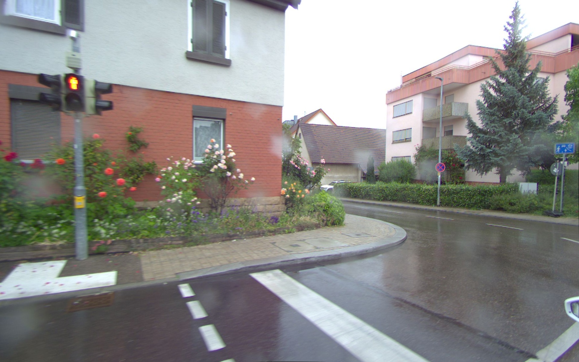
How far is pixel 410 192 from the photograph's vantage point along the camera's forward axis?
22.0m

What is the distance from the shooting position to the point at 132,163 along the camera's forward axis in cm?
712

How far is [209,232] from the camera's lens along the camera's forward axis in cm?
654

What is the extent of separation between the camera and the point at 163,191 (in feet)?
21.0

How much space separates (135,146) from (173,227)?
7.82 ft

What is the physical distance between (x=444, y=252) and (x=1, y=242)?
834 inches

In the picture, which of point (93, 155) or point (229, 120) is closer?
point (93, 155)

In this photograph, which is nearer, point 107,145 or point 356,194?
point 107,145

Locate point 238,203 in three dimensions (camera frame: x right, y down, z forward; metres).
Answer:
(-1.44, 0.53, 8.03)

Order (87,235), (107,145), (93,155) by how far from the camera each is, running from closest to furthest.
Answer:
(87,235)
(93,155)
(107,145)

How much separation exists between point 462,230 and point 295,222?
573 inches

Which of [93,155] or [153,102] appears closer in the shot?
[93,155]

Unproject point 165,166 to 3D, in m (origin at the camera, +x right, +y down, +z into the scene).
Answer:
(-3.23, -0.42, 7.57)

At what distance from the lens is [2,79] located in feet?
19.8

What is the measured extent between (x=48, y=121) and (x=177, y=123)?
8.60 feet

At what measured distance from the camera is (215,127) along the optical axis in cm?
844

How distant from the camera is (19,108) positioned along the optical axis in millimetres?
6213

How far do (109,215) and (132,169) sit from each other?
1467mm

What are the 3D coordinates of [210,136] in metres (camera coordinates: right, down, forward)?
(-2.29, -1.26, 8.39)

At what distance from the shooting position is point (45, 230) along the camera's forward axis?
527 centimetres

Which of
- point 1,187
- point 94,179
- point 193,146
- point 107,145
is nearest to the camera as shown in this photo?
point 1,187

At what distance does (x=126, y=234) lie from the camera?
229 inches

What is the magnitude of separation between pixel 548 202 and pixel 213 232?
52.9 feet
